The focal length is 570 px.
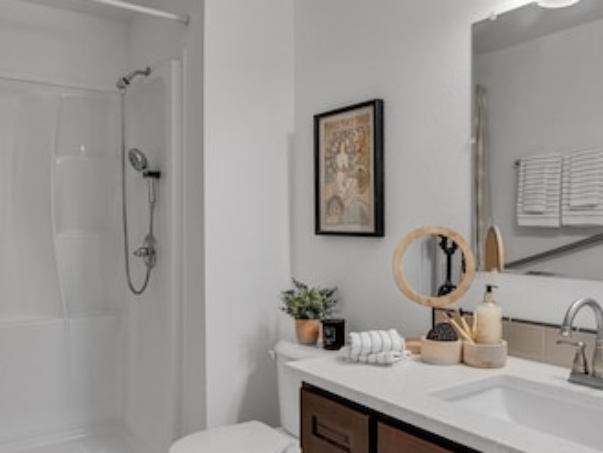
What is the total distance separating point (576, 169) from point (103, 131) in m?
2.77

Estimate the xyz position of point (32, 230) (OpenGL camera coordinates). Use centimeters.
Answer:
(-152, -2, -332)

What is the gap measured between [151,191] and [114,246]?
2.31 ft

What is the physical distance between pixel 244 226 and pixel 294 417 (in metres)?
0.86

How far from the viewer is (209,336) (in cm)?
249

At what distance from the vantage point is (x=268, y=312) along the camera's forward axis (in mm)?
2663

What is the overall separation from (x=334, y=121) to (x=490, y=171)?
2.76ft

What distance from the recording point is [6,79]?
10.3 ft

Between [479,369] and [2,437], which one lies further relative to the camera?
[2,437]

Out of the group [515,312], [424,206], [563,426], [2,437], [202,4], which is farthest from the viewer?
[2,437]

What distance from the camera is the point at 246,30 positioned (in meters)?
2.61

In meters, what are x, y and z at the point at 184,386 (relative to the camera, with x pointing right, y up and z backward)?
(-0.54, -0.75, -2.70)

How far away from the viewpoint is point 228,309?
2538 mm

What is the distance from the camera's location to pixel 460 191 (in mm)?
1874

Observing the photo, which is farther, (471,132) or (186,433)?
(186,433)

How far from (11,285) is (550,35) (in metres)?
2.99

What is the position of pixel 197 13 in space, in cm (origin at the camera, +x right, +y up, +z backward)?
(-46, 95, -256)

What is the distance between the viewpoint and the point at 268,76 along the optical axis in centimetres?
267

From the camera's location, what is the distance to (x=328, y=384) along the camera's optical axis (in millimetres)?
1473

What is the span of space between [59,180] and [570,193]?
2827 mm

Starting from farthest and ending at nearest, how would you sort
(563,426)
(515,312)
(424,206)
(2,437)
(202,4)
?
(2,437)
(202,4)
(424,206)
(515,312)
(563,426)

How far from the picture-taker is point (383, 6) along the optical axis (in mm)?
2199

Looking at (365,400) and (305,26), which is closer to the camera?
(365,400)
